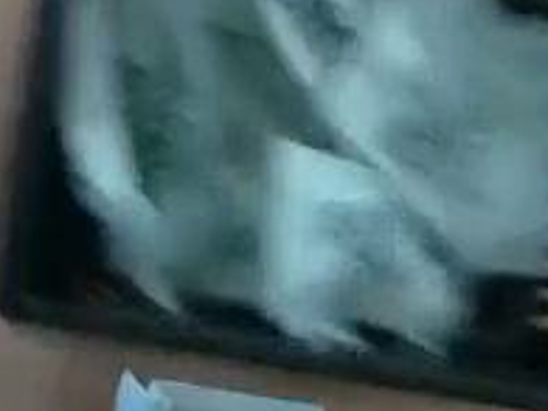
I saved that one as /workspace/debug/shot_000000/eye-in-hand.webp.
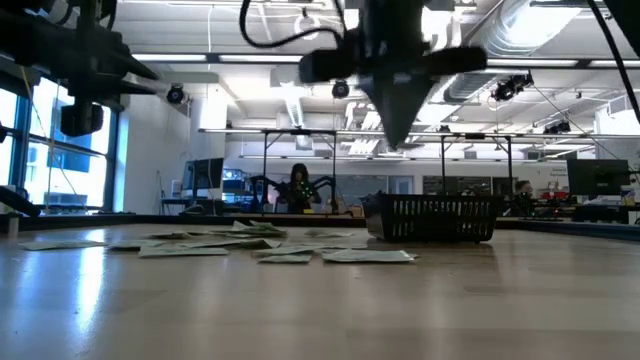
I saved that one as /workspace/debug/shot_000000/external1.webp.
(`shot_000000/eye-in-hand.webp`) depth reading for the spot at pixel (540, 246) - 22.0 cm
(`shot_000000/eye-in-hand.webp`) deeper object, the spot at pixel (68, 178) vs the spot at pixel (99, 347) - The spot at pixel (99, 347)
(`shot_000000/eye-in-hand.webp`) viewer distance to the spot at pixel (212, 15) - 18.9 cm
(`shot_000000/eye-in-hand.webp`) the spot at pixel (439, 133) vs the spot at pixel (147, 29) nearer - The spot at pixel (147, 29)
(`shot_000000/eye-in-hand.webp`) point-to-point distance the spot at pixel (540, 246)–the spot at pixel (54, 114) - 11.3 cm
